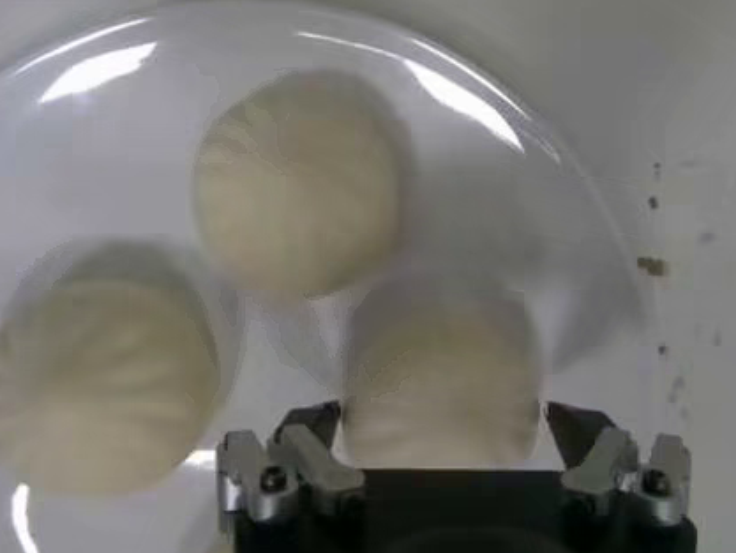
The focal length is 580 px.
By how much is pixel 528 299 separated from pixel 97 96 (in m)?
0.185

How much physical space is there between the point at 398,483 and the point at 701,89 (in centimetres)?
22.5

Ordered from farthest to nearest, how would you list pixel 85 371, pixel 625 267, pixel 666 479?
pixel 625 267 > pixel 85 371 > pixel 666 479

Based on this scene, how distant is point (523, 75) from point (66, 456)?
23.5 centimetres

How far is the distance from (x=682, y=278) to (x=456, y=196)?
110mm

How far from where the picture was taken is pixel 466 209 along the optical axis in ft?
0.777

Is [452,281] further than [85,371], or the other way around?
[452,281]

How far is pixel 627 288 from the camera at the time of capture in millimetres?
242

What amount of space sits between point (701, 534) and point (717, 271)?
0.118 metres

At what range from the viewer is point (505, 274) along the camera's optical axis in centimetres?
23.8

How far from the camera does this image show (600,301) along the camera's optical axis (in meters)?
0.240

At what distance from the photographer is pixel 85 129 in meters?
0.226

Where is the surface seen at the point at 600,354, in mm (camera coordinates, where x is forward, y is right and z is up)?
(239, 100, -33)

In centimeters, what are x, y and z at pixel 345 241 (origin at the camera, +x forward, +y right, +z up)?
(22.3, -0.8, 1.3)

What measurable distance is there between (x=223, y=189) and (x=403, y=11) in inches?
4.26

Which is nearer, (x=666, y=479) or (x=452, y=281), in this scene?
(x=666, y=479)

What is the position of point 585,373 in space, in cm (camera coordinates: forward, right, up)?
(23.9, 9.3, -4.1)

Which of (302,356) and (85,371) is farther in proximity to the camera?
(302,356)

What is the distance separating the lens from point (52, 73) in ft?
0.725

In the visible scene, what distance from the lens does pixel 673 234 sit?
0.814ft

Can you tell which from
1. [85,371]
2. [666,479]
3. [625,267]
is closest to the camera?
[666,479]

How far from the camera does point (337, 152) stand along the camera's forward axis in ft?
0.726

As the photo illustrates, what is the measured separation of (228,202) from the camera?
0.221 meters
